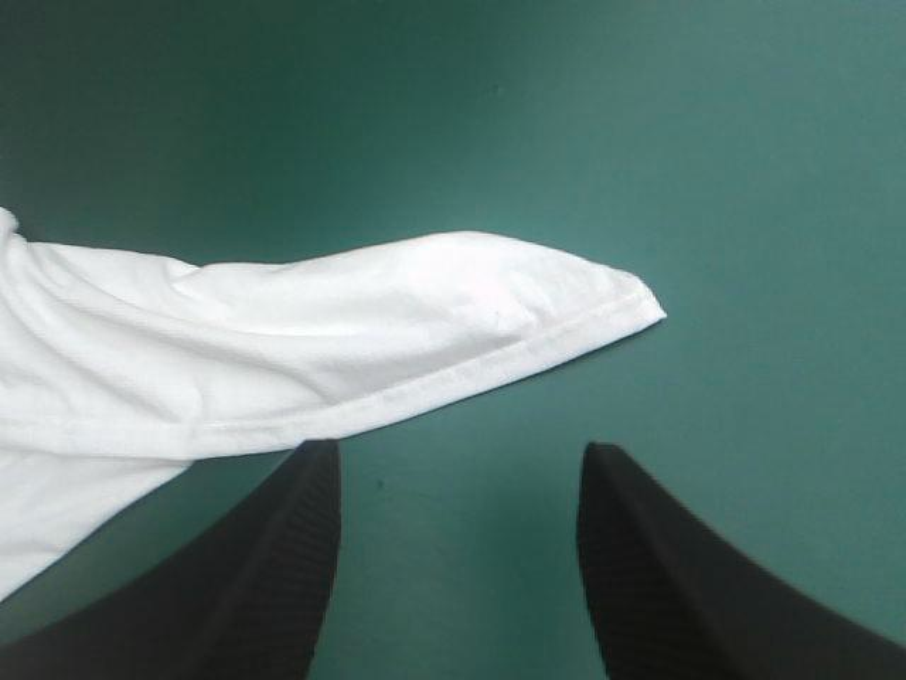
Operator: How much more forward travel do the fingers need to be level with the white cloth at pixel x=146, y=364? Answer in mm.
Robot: ~254mm
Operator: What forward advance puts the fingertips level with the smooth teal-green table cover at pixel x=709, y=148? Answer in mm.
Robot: ~309mm
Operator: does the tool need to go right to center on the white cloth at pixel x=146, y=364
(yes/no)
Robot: no
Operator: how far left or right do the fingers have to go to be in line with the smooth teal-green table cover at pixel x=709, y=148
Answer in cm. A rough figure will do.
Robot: 15cm right
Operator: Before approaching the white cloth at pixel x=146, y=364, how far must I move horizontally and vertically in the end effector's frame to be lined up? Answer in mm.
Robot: 173mm left / 97mm down
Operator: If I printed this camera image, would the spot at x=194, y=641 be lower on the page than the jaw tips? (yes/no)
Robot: yes
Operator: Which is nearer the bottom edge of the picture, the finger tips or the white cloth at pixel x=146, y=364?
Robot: the finger tips
